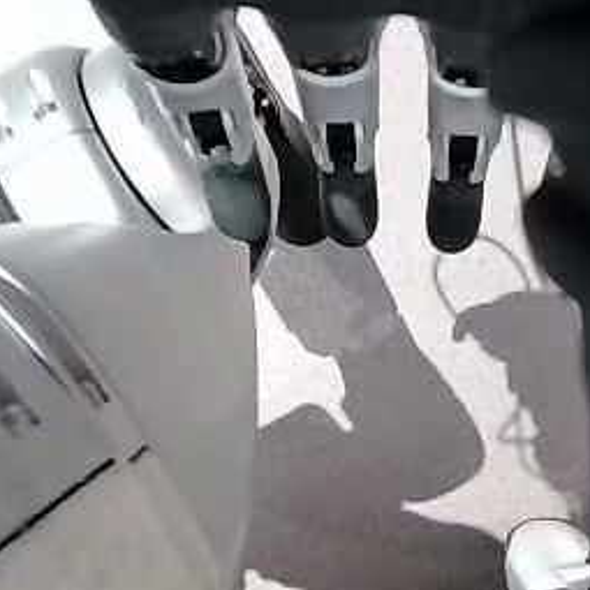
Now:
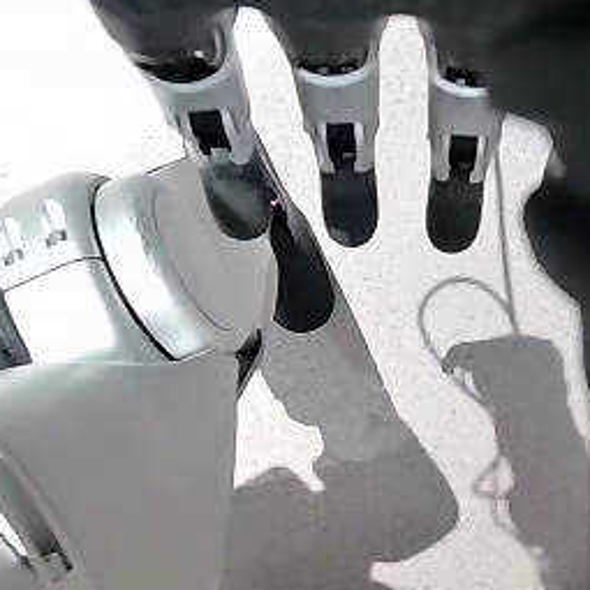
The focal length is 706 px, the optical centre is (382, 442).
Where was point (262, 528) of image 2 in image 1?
[285, 455]
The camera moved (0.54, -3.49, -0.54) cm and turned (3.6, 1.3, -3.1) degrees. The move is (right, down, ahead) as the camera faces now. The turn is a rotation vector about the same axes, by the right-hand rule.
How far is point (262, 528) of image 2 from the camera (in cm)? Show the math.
In image 1: (285, 455)
Lens distortion: small
With the camera's turn undone = (285, 455) rotated by (-3.6, -1.3, 3.1) degrees = (267, 494)
Shift in y = 494 − 528 = -34 px
Pixels from centre = 494 − 442 = 52 px
Depth = (focal length × move down − pixels from centre × move ahead) ÷ shift = (706 × (-3.49) − 52 × (-0.54)) ÷ (-34) = (-2463.94 − (-28.08)) ÷ (-34) = -2435.86 ÷ (-34) = 71.6 cm
